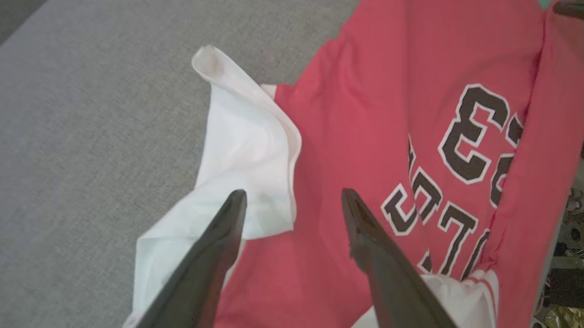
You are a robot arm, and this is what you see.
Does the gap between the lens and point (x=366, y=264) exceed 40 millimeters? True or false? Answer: true
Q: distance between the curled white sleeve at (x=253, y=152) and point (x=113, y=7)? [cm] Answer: 15.9 centimeters
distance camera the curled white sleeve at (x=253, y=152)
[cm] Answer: 13.9 centimeters
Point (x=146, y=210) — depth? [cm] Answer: 13.7 centimeters
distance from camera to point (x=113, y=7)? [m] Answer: 0.176 meters
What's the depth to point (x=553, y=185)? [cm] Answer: 16.8 centimeters
